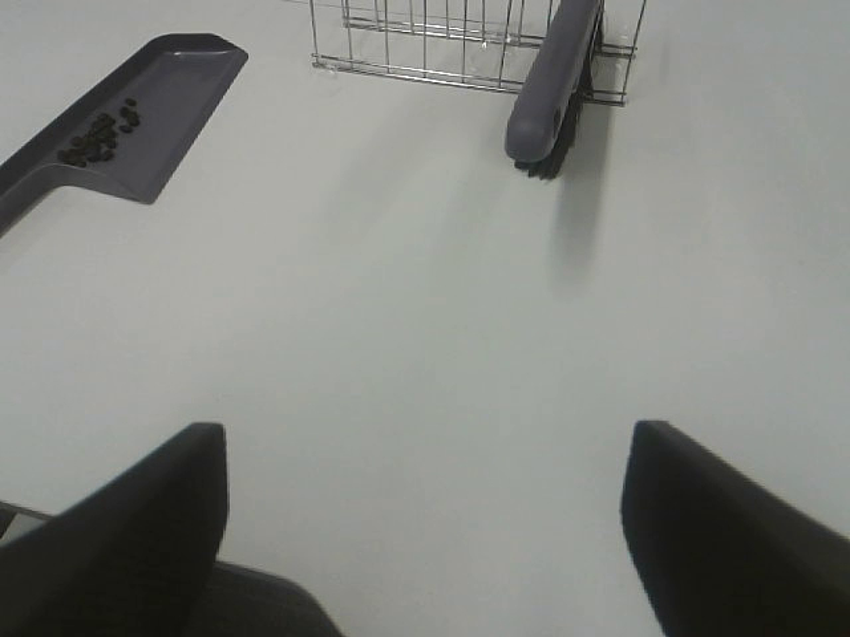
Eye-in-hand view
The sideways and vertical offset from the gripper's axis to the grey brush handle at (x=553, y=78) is eighty-four millimetres right and fifty-one millimetres up.
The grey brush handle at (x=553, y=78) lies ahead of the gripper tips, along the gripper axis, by three hundred twenty-two millimetres.
